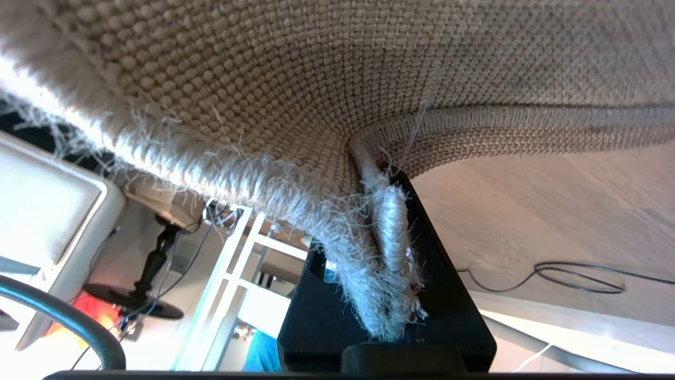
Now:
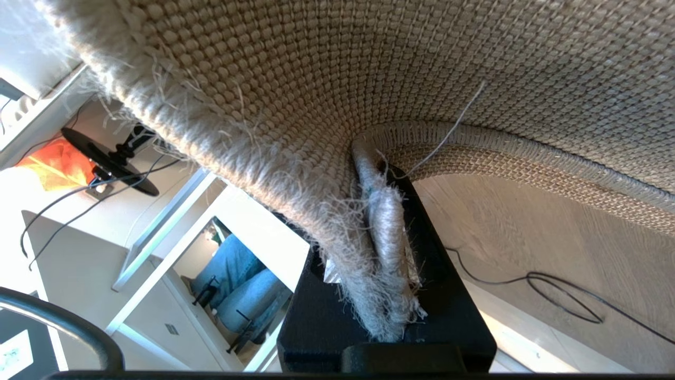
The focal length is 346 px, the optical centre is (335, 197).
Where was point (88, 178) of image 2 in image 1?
[116, 323]
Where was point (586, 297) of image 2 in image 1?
[593, 271]
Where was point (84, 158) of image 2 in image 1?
[108, 305]
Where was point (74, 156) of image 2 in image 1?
[99, 307]
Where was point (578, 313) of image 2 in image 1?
[601, 289]
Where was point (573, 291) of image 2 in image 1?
[579, 270]
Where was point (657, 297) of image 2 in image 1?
[636, 246]
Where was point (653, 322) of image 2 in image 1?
[658, 271]
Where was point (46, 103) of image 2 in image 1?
[60, 267]
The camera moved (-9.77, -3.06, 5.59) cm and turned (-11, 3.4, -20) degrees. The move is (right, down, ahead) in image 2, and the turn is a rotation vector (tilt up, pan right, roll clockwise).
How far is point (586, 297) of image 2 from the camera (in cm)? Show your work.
Match in image 1: (593, 271)
Lens distortion: small
Corrected for the turn = (593, 271) rotated by (11, -3.4, 20) degrees = (527, 276)
Disparity in x = 527 − 586 = -59 px
Pixels from centre = 527 − 335 = 192 px
Depth = (focal length × move right − pixels from centre × move ahead) ÷ disparity = (346 × (-9.77) − 192 × 5.59) ÷ (-59) = (-3380.42 − 1073.28) ÷ (-59) = -4453.7 ÷ (-59) = 75.5 cm
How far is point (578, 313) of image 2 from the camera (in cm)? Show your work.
Match in image 1: (601, 289)
Lens distortion: small
Corrected for the turn = (601, 289) rotated by (11, -3.4, 20) degrees = (526, 293)
Disparity in x = 526 − 578 = -52 px
Pixels from centre = 526 − 335 = 191 px
Depth = (focal length × move right − pixels from centre × move ahead) ÷ disparity = (346 × (-9.77) − 191 × 5.59) ÷ (-52) = (-3380.42 − 1067.69) ÷ (-52) = -4448.11 ÷ (-52) = 85.5 cm
